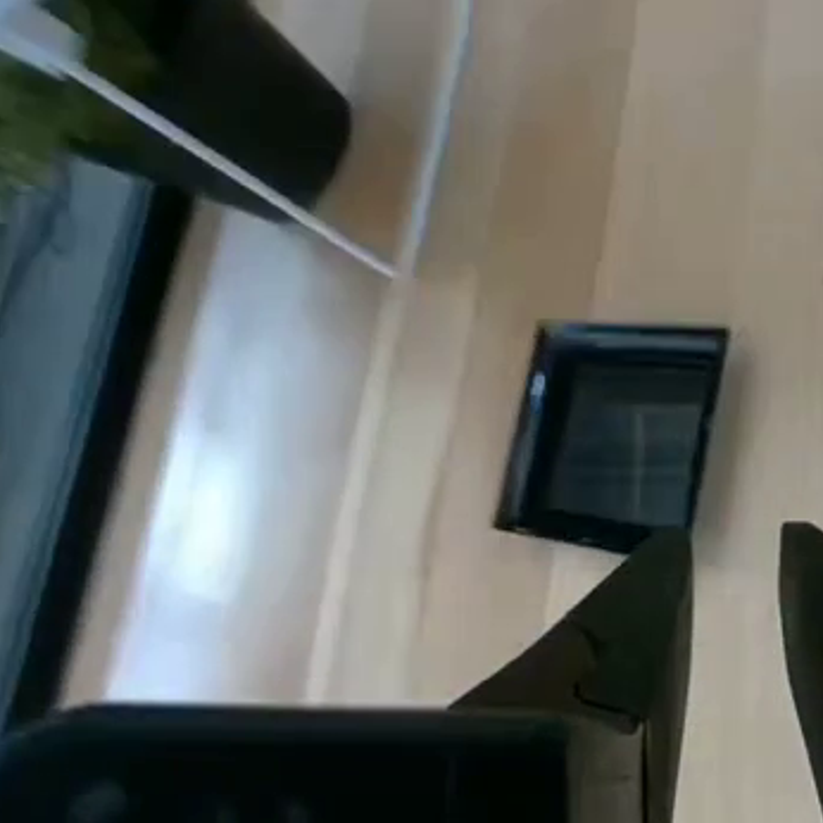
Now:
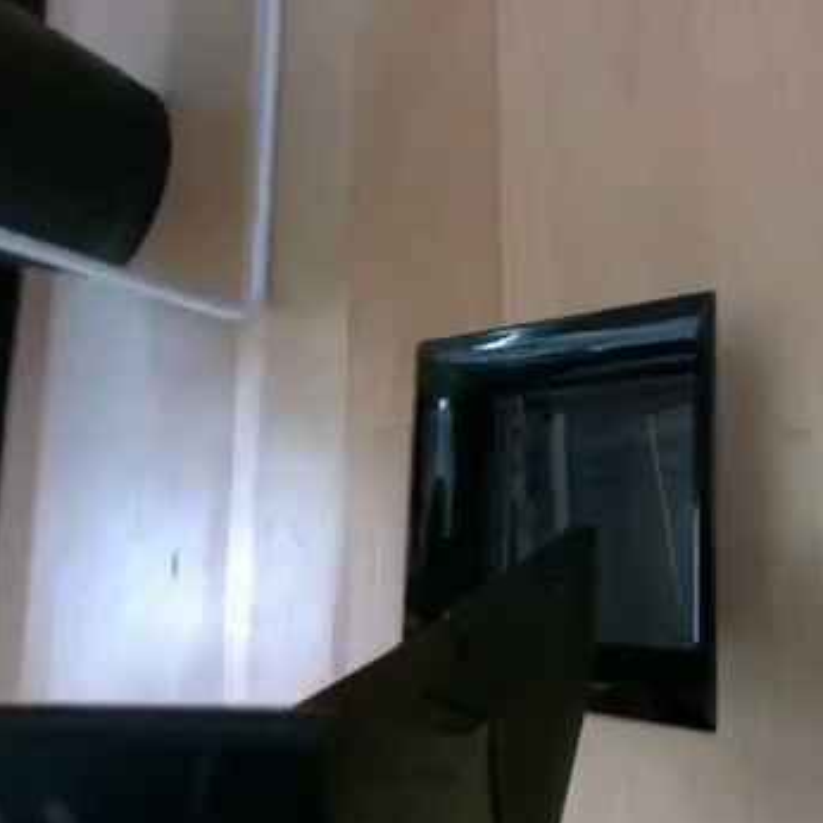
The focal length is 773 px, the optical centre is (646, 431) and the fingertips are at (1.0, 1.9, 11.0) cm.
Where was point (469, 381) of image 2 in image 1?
[566, 352]
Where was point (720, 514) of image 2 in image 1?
[703, 491]
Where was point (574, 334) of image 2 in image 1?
[644, 335]
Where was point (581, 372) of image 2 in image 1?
[639, 359]
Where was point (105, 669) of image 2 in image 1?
[219, 566]
